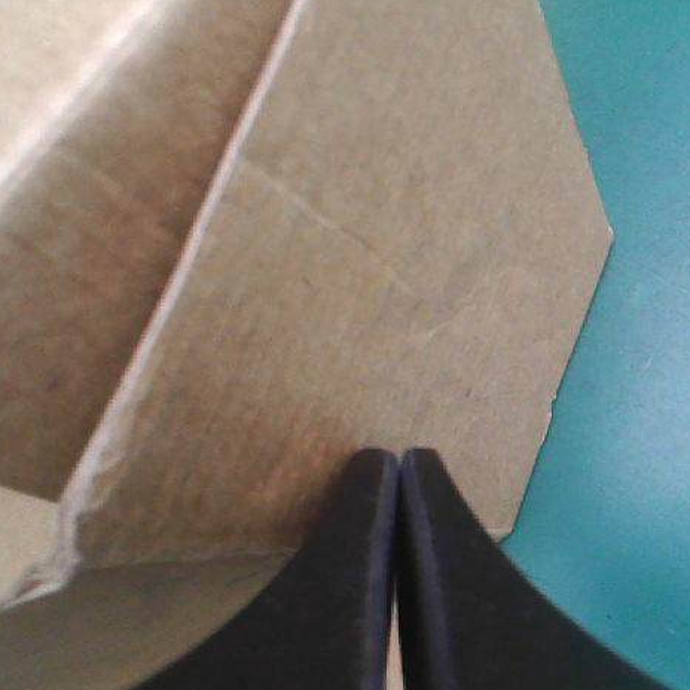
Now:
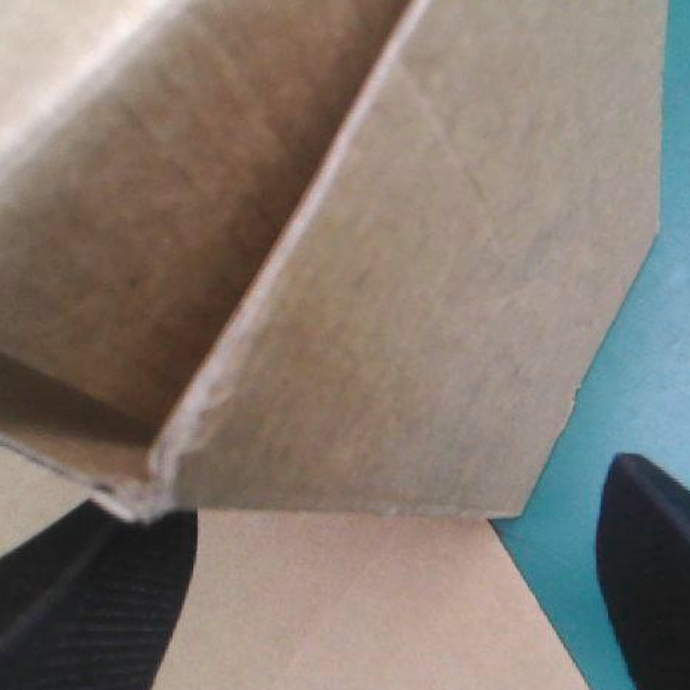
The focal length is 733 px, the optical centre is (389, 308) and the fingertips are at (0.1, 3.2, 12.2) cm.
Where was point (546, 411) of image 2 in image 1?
[516, 425]
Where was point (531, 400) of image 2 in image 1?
[494, 417]
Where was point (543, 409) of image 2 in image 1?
[512, 424]
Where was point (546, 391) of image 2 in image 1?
[511, 406]
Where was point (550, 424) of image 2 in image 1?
[526, 437]
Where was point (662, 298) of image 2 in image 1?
[626, 318]
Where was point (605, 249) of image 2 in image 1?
[548, 266]
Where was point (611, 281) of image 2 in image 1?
[566, 294]
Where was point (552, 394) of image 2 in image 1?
[520, 408]
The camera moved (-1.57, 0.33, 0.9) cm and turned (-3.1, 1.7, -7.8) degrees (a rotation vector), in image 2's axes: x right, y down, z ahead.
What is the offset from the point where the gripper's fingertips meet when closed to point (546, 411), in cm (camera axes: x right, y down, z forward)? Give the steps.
Same point in image 1: (516, 425)
Lens distortion: small
Without the rotation = (516, 425) rotated by (3.1, -1.7, 7.8) degrees = (479, 399)
Disparity in x = 479 - 546 = -67 px
Pixels from centre = 479 - 389 = 90 px
Depth = (focal length · move right - pixels from centre · move ahead) / disparity = (733 · (-1.57) - 90 · 0.9) / (-67) = (-1150.81 - 81) / (-67) = -1231.81 / (-67) = 18.4 cm
Right of the camera = (x - centre x) · depth / focal length = (546 - 389) · 18.4 / 733 = 3.9 cm
Down from the camera = (y - centre y) · depth / focal length = (411 - 308) · 18.4 / 733 = 2.6 cm
Offset = (right, down, depth) - fingertips = (3.9, 2.6, 18.4) - (0.1, 3.2, 12.2) = (3.8, -0.6, 6.2) cm
Would the fingertips close on that exact spot? no
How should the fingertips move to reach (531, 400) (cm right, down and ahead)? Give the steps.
Same point in image 1: (494, 417)
Lens distortion: small
Without the rotation = (494, 417) rotated by (3.1, -1.7, 7.8) degrees = (458, 388)
Disparity in x = 458 - 531 = -73 px
Pixels from centre = 458 - 389 = 69 px
Depth = (focal length · move right - pixels from centre · move ahead) / disparity = (733 · (-1.57) - 69 · 0.9) / (-73) = (-1150.81 - 62.1) / (-73) = -1212.91 / (-73) = 16.6 cm
Right of the camera = (x - centre x) · depth / focal length = (531 - 389) · 16.6 / 733 = 3.2 cm
Down from the camera = (y - centre y) · depth / focal length = (400 - 308) · 16.6 / 733 = 2.1 cm
Offset = (right, down, depth) - fingertips = (3.2, 2.1, 16.6) - (0.1, 3.2, 12.2) = (3.1, -1.1, 4.4) cm
Would the fingertips close on that exact spot? no
